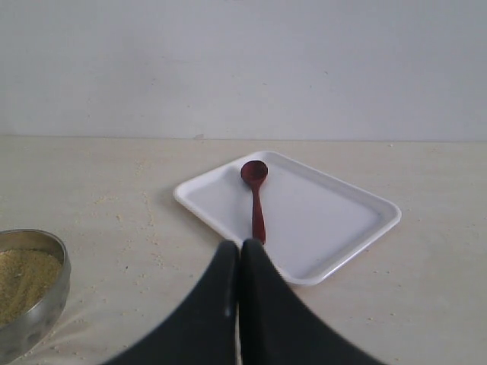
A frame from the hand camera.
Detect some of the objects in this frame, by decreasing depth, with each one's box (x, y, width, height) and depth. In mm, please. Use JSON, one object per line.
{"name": "dark red spoon", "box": [240, 160, 28, 84], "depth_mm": 564}
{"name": "white tray", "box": [174, 151, 227, 134], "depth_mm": 468}
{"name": "metal bowl", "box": [0, 230, 71, 135], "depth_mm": 287}

